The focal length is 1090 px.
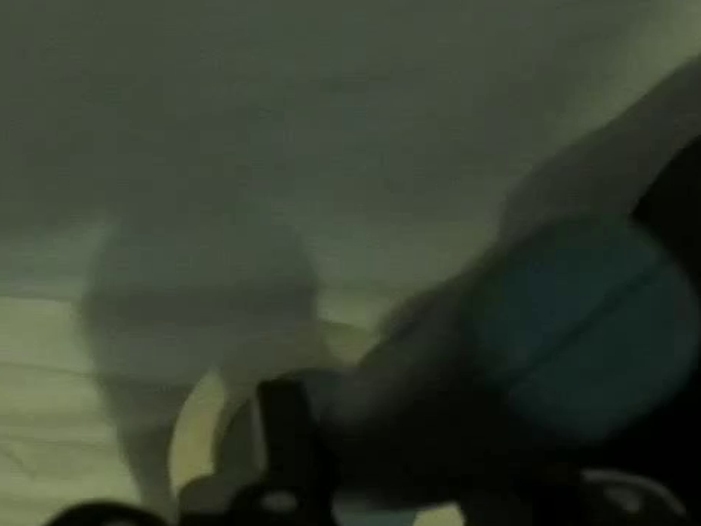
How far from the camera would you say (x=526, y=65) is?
286 millimetres

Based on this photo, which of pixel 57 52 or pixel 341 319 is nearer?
pixel 57 52

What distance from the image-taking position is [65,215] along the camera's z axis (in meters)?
0.284

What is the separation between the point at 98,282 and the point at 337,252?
66 mm

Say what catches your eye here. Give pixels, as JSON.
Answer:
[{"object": "lint roller", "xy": [458, 406]}]

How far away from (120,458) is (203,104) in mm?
112

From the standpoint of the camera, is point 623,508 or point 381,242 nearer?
point 623,508

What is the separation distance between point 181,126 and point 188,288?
45 millimetres

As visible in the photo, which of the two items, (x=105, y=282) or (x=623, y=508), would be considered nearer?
(x=623, y=508)

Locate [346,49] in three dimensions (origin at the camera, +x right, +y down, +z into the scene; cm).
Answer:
(-0.2, -5.3, 27.6)

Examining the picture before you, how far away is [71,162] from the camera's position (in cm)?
27.9

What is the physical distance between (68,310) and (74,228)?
0.024 m

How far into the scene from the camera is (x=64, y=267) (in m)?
0.289

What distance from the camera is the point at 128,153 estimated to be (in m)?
0.280

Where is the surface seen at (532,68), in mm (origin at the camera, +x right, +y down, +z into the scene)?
(44, -48, 287)

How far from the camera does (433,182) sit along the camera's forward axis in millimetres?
296

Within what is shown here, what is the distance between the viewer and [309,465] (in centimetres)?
13.7

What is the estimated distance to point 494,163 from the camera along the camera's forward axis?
0.974 feet
